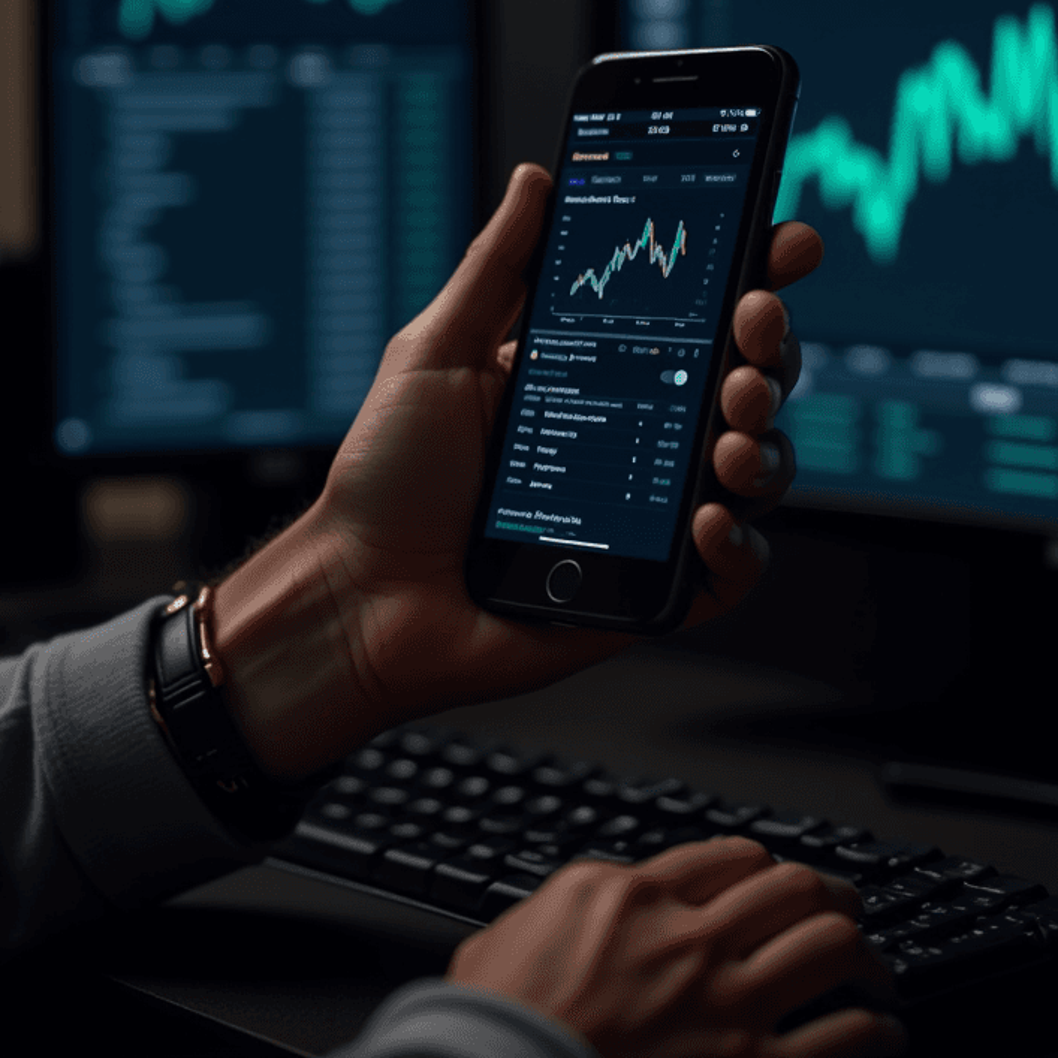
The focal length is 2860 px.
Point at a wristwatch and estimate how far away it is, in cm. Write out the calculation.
Location: (216, 729)
Opposite edges: (160, 612), (274, 840)
Span in the image = √((274 − 160)² + (840 − 612)²) = 255 px
Real span ≈ 6.1 cm
Distance from the camera = focal length × real span / span in the image = 2860 × 6.1 / 255 = 68.4 cm
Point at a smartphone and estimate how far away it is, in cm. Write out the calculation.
Location: (632, 337)
Opposite edges: (558, 621), (705, 51)
Span in the image = √((705 − 558)² + (621 − 51)²) = 589 px
Real span ≈ 14.2 cm
Distance from the camera = focal length × real span / span in the image = 2860 × 14.2 / 589 = 69.0 cm
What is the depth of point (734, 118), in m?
0.693
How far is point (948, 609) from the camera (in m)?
0.925
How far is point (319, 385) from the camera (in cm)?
97.6
